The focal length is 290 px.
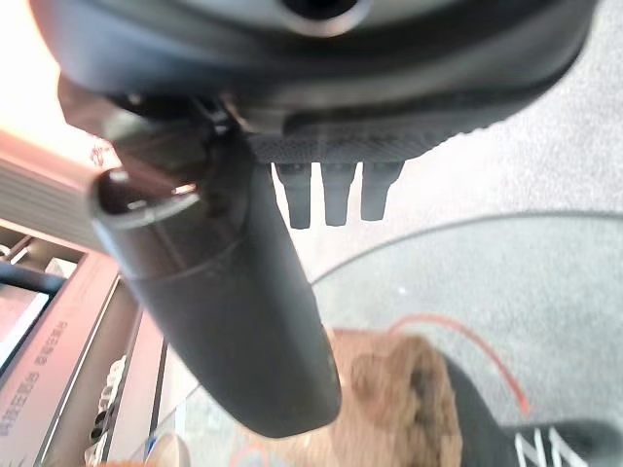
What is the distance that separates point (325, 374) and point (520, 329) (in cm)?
47.9

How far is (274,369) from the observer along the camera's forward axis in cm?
7.5

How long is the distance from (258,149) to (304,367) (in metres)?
0.057

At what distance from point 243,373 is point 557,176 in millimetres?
585

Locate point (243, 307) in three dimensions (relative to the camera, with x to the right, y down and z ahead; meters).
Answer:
(-0.014, 0.014, 0.063)

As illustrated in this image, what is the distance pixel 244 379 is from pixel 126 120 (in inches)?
2.47

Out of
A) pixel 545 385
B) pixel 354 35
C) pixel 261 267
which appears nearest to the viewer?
pixel 354 35

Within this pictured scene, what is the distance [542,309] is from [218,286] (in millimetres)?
520

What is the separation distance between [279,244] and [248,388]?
0.135 feet

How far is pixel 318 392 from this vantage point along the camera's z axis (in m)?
0.088

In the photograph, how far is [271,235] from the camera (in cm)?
6.2

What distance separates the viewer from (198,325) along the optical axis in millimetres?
63

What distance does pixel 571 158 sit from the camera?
1.490 ft

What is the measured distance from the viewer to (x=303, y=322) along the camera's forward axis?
0.074 metres

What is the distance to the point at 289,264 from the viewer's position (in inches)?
2.68

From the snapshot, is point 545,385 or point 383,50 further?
point 545,385

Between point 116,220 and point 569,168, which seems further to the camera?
point 569,168

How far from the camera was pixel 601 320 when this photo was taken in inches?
14.42

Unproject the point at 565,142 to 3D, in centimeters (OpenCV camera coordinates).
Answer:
(41.6, -16.6, 47.2)

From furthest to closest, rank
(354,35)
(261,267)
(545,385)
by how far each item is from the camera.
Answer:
1. (545,385)
2. (261,267)
3. (354,35)

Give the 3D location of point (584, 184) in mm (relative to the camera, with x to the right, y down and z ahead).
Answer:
(407, -89, 428)

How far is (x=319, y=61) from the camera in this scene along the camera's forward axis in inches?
1.67
